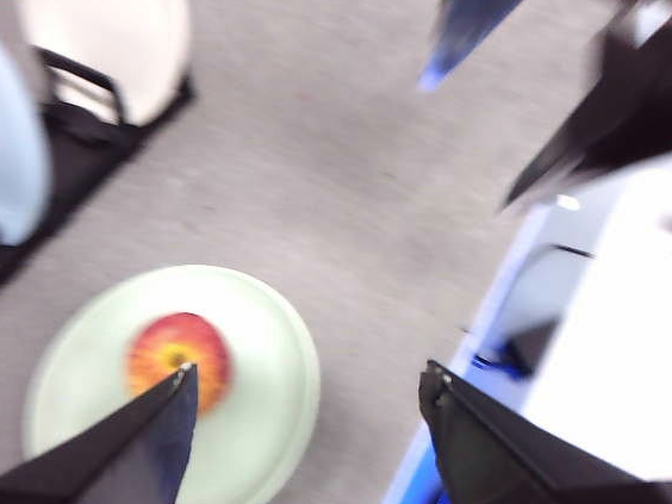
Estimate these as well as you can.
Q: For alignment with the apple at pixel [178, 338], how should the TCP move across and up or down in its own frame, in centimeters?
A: Left: 9.1cm, down: 10.3cm.
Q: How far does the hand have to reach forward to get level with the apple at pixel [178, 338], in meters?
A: ~0.218m.
